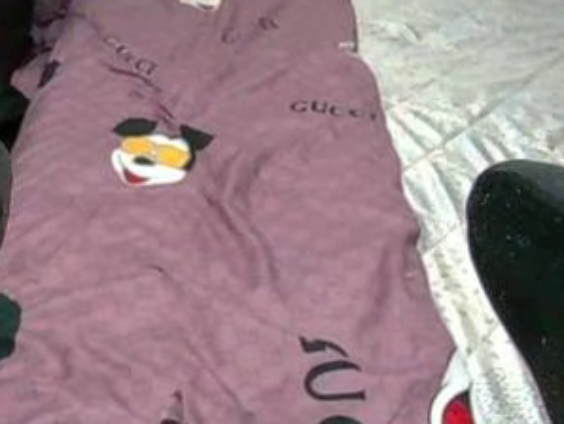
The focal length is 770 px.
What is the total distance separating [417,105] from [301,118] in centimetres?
16.1

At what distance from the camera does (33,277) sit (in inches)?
25.78

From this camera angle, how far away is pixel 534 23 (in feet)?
3.82

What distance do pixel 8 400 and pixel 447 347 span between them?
0.32 meters

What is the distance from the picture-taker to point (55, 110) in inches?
35.53

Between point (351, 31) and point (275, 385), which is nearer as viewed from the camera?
point (275, 385)

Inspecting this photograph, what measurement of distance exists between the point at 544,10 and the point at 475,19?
12.1 centimetres

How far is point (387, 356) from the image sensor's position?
1.917 feet

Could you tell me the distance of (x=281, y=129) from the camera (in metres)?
0.86

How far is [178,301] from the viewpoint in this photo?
629mm

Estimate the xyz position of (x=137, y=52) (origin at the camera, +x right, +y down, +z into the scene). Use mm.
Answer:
(-196, -215, 1007)

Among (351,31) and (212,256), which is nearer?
(212,256)

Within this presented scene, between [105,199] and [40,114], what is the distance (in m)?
0.22

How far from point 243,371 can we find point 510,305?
0.48m

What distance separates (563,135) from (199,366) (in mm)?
533

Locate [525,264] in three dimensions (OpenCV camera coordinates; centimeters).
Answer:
(2.8, 0.6, 9.4)

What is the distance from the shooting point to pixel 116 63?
982 millimetres

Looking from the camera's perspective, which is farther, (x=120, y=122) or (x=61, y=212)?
(x=120, y=122)

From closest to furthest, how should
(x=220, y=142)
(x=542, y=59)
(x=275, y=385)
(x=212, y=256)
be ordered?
(x=275, y=385)
(x=212, y=256)
(x=220, y=142)
(x=542, y=59)

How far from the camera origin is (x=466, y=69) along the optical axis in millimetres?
1032

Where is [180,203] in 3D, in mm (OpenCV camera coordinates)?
(-101, -9, 751)

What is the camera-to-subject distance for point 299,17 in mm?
1099

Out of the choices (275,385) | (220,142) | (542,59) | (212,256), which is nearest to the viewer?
(275,385)
